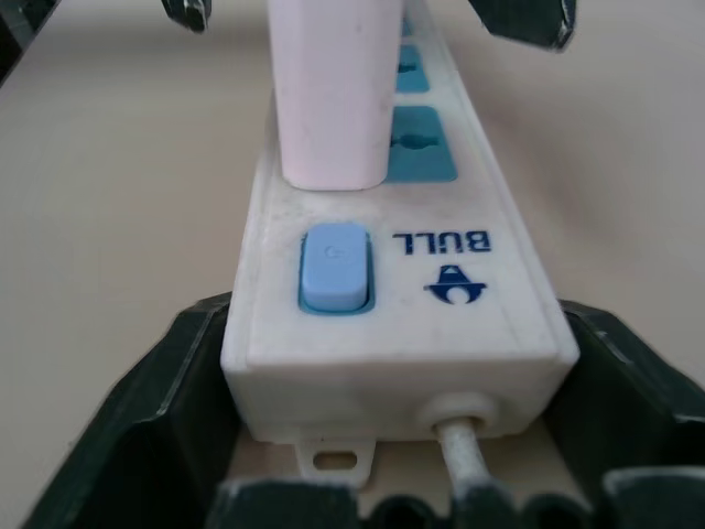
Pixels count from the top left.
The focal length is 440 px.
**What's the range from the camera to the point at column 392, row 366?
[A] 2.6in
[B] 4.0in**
[A]

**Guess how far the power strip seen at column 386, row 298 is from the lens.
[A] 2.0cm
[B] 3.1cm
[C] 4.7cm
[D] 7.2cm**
[D]

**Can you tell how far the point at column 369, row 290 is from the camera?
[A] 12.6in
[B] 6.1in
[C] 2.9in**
[C]

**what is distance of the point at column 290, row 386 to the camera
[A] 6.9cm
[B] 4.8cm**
[A]

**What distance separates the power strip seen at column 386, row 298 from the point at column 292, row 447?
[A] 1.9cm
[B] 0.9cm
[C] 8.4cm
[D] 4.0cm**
[D]

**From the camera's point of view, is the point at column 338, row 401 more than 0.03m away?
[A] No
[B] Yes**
[B]

